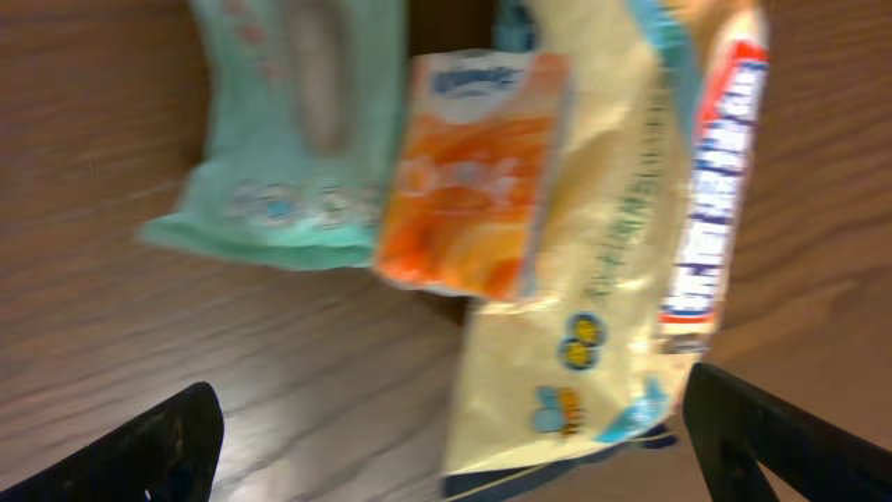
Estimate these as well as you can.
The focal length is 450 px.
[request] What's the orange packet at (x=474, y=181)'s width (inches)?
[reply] 1.6
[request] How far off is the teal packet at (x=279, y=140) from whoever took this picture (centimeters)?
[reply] 12.5
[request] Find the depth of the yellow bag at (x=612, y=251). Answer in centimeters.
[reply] 13.5
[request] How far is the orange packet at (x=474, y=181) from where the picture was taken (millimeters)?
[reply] 127
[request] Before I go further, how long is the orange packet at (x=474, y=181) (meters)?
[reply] 0.069
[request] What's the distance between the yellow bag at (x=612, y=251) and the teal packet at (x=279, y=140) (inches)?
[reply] 4.0
